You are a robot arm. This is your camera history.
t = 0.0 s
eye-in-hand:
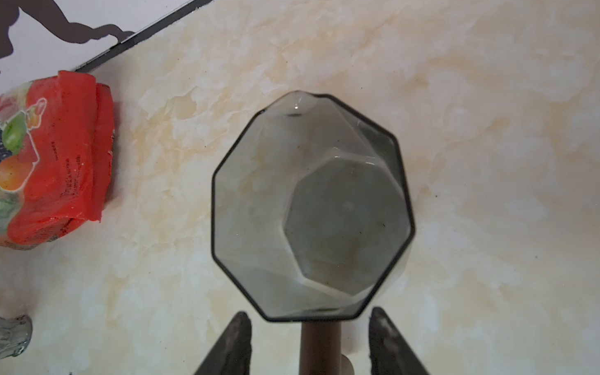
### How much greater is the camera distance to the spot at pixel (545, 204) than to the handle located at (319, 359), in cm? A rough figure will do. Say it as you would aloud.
five centimetres

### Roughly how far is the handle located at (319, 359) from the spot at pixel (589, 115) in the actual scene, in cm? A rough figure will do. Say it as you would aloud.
twenty centimetres

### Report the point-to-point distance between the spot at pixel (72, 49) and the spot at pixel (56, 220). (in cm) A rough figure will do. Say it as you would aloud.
twenty-three centimetres

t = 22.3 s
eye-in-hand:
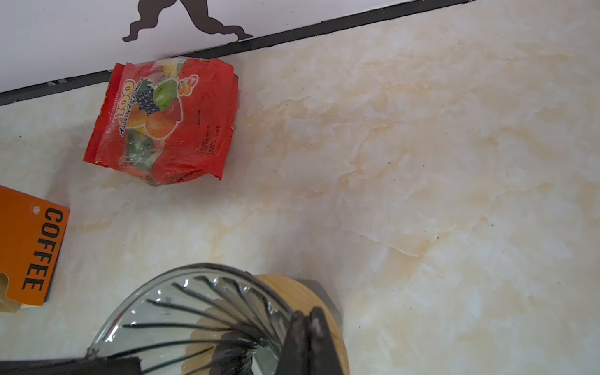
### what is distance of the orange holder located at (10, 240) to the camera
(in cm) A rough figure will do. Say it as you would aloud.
thirty-one centimetres

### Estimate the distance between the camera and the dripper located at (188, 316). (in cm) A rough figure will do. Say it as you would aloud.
fourteen centimetres

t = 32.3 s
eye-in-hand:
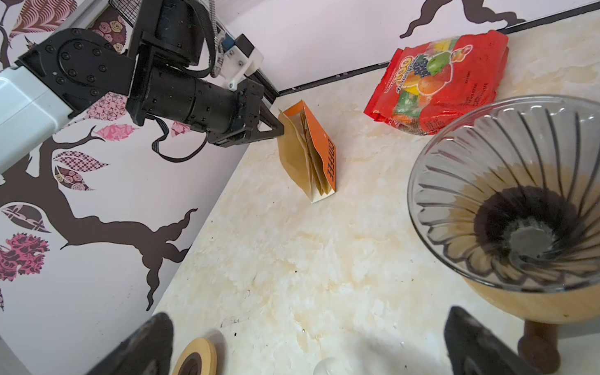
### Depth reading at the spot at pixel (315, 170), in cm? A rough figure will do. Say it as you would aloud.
forty-six centimetres

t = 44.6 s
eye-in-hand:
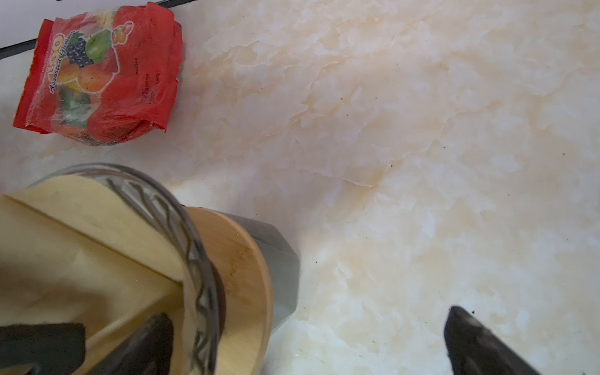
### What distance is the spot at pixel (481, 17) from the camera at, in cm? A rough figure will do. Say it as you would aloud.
twenty-six centimetres

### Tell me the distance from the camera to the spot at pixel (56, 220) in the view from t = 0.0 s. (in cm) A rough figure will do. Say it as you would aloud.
twenty-four centimetres

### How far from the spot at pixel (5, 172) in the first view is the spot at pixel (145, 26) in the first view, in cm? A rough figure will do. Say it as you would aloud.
twenty centimetres

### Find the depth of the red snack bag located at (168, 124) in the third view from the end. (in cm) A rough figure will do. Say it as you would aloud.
thirty-two centimetres

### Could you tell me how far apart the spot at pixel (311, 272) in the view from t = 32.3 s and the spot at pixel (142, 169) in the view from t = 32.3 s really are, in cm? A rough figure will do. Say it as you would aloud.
fifty-one centimetres

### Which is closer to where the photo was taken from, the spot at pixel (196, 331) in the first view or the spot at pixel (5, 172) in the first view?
the spot at pixel (196, 331) in the first view

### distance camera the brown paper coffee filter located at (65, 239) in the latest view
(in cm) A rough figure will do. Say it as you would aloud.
eleven centimetres

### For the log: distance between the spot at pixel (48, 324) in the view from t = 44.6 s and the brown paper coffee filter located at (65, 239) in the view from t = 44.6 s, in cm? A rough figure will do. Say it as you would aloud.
three centimetres

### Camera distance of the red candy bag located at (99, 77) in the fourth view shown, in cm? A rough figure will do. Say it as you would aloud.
twenty-nine centimetres

